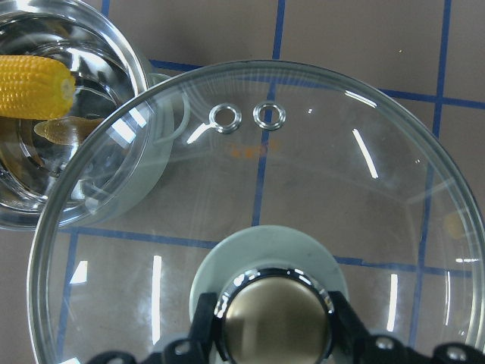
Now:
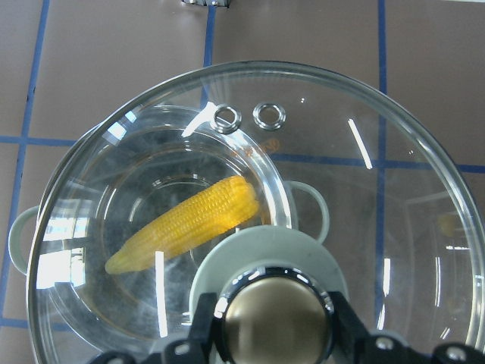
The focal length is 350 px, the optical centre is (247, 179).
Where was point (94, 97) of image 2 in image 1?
out of view
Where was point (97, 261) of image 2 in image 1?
out of view
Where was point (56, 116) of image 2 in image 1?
out of view
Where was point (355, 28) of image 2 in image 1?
out of view
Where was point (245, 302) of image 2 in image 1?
moved
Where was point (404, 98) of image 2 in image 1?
[300, 16]
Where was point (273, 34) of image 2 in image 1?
out of view
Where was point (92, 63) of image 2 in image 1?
out of view
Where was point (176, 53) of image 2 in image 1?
out of view
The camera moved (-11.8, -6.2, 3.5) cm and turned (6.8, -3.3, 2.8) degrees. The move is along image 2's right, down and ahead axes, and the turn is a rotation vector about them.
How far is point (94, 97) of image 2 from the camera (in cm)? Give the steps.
Match in image 1: out of view, so can't triangulate
Depth ≈ 48.4 cm
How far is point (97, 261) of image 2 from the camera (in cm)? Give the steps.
Match in image 1: out of view, so can't triangulate
Depth ≈ 21.1 cm
